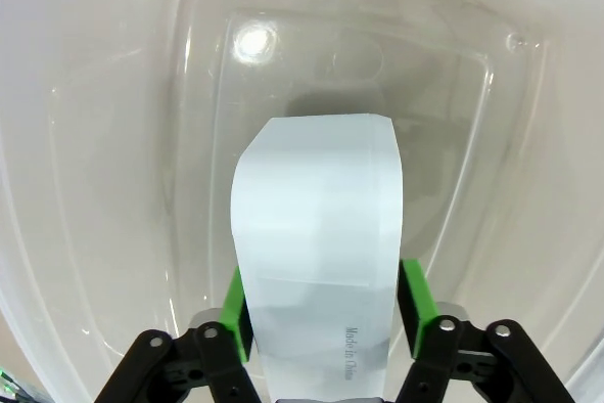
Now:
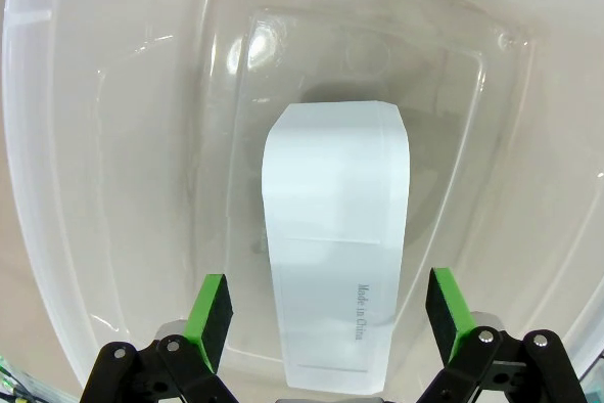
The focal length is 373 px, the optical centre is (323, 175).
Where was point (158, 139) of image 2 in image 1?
[135, 155]
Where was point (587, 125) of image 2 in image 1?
[603, 133]
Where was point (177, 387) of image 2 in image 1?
on the gripper
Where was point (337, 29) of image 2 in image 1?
[323, 30]
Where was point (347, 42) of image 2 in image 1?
[335, 45]
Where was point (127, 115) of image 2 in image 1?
[102, 129]
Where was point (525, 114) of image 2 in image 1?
[537, 122]
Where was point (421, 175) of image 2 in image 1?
[421, 191]
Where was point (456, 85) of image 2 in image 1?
[459, 91]
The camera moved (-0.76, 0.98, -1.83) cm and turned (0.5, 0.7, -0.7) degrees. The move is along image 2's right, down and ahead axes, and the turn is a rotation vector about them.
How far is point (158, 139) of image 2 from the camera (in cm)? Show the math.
Same point in image 1: (135, 155)
Lens distortion: too large to triangulate
Depth ≈ 19.1 cm
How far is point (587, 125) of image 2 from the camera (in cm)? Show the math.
Same point in image 1: (603, 133)
Lens distortion: too large to triangulate
Depth ≈ 16.8 cm
